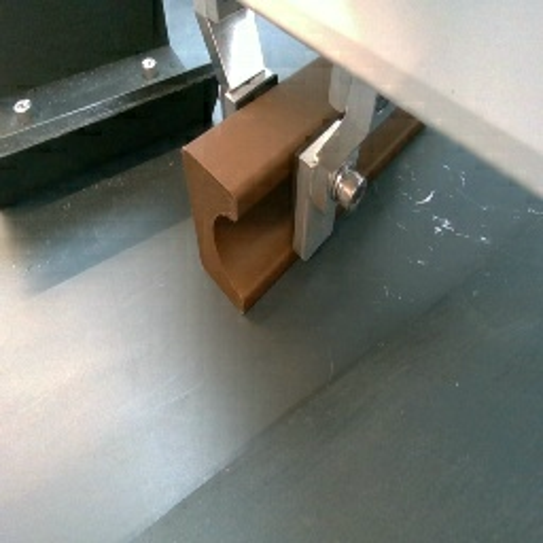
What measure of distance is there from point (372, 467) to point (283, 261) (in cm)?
7.7

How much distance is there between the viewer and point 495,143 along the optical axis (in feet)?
0.197

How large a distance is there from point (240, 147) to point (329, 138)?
30mm

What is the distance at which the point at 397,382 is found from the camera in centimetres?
9.7

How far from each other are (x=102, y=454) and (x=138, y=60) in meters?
0.196

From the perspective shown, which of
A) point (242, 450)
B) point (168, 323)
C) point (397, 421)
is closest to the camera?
point (397, 421)

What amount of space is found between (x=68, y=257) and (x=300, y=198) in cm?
10.8

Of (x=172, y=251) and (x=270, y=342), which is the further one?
(x=172, y=251)

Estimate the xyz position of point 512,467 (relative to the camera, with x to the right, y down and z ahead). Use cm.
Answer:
(4.7, 2.8, 6.2)

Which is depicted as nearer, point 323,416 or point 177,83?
point 323,416

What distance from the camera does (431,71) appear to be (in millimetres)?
65

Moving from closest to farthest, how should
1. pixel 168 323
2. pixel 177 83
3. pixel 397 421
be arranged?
1. pixel 397 421
2. pixel 168 323
3. pixel 177 83

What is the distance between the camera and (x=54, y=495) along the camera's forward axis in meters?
0.104

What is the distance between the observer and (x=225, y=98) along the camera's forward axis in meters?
0.132

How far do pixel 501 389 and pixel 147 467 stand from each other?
103 mm

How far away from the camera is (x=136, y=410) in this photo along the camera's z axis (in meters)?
0.116

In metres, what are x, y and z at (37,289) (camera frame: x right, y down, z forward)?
(-0.099, 0.006, 0.142)

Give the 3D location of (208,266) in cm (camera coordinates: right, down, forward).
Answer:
(-2.4, -0.2, 14.1)

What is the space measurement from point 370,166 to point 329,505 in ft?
0.429

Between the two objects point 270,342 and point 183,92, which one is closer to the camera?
point 270,342

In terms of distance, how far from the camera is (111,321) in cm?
13.4

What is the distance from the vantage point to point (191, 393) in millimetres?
119

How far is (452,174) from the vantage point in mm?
175
